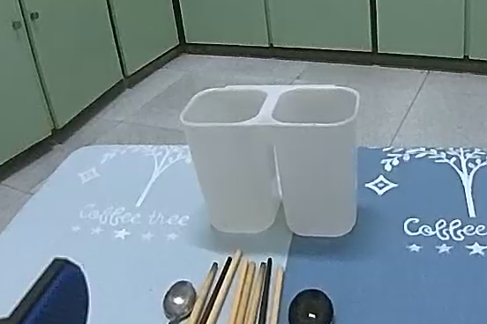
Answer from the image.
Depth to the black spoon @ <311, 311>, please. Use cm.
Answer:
The depth is 39.3 centimetres.
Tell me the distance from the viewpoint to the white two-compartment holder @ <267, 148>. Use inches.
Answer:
18.1 inches.
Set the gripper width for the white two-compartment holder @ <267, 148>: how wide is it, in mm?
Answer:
About 143 millimetres across.
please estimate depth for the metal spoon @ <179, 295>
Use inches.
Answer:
The metal spoon @ <179, 295> sits about 16.8 inches away.
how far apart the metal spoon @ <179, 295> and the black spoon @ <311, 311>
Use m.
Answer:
I get 0.115 metres.
